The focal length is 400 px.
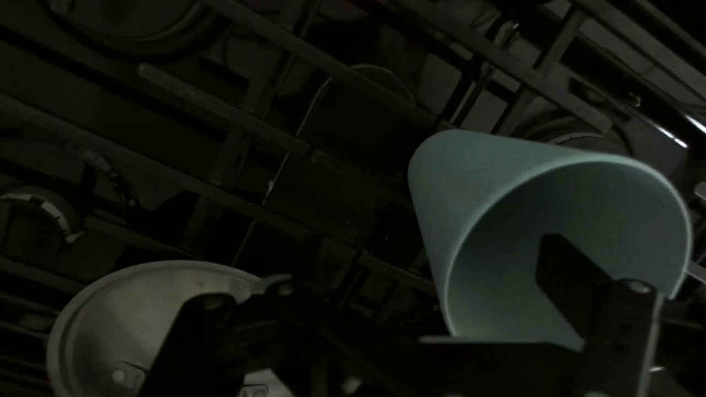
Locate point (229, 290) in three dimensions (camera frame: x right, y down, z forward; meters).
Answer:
(-0.086, 0.060, 0.275)

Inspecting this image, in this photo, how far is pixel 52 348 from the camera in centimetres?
27.2

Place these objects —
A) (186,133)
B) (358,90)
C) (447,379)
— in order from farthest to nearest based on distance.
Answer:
(186,133) → (358,90) → (447,379)

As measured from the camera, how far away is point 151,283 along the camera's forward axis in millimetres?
269

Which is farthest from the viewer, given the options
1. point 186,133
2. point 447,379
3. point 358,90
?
point 186,133

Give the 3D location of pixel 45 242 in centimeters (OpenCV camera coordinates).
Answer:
(-21.9, 2.9, 28.6)

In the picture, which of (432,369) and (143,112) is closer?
(432,369)

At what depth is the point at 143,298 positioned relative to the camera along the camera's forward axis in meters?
0.273

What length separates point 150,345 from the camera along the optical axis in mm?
284

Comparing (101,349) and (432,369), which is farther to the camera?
(101,349)

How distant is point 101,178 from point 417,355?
0.930 ft

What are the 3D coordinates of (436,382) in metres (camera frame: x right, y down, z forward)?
(0.014, 0.033, 0.073)

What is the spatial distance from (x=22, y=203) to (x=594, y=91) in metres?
0.417

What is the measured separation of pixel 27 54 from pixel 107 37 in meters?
0.054

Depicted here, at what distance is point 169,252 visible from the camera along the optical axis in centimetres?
26.8

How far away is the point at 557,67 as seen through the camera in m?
0.296

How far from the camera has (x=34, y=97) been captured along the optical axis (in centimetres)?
26.4

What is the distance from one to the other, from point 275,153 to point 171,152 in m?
0.073

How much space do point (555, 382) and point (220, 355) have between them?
0.072 metres

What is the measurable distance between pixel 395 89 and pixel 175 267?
7.40 inches

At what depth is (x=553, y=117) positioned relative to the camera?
12.19 inches

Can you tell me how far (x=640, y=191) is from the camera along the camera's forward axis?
0.505ft

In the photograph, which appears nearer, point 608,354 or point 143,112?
point 608,354
